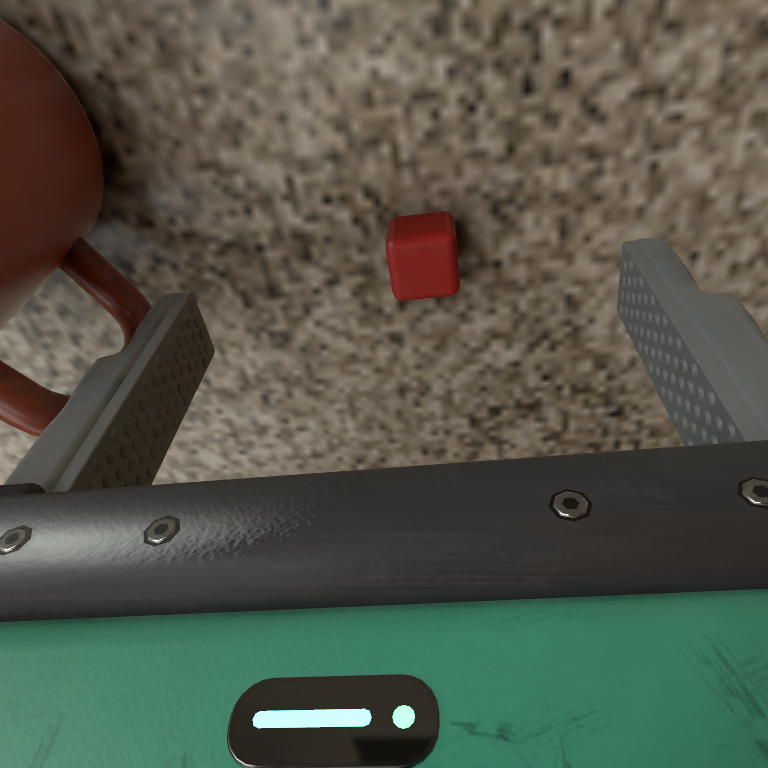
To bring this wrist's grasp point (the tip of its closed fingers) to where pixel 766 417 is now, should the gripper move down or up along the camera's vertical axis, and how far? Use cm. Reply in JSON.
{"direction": "down", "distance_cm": 2.7}

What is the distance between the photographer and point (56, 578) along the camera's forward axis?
0.074 meters

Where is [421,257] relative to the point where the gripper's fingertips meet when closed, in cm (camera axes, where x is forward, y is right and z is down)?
(0.8, 0.5, -1.3)

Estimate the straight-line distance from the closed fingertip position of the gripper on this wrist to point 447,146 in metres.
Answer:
0.047

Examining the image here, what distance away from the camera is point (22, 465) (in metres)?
0.114

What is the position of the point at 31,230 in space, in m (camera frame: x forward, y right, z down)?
(0.143, -0.082, -0.036)

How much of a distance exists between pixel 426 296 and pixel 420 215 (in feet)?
0.079

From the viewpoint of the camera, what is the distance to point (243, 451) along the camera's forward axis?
0.250 metres

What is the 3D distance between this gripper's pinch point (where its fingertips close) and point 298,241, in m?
0.048

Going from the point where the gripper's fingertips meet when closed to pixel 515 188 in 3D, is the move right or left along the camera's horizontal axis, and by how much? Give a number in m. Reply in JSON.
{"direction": "right", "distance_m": 0.033}

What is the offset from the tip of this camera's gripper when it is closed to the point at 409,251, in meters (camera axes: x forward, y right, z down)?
(0.007, 0.002, -0.015)

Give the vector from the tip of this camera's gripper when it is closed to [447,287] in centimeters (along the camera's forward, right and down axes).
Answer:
(1.3, 1.3, -0.6)

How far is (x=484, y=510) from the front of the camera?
0.072 metres

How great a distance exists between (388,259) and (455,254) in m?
0.019

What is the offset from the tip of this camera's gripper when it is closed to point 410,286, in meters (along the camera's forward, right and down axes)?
(0.014, 0.003, -0.006)

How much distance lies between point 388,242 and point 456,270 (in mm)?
21

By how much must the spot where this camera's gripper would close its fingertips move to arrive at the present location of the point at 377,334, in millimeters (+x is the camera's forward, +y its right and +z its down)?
(48, -7, 5)

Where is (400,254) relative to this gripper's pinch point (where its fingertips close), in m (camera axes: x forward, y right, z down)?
(0.008, 0.000, -0.014)

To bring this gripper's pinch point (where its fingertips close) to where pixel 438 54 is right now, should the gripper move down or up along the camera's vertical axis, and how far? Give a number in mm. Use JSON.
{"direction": "up", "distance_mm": 63}

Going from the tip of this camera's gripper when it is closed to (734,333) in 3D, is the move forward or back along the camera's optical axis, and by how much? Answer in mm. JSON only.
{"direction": "back", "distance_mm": 51}
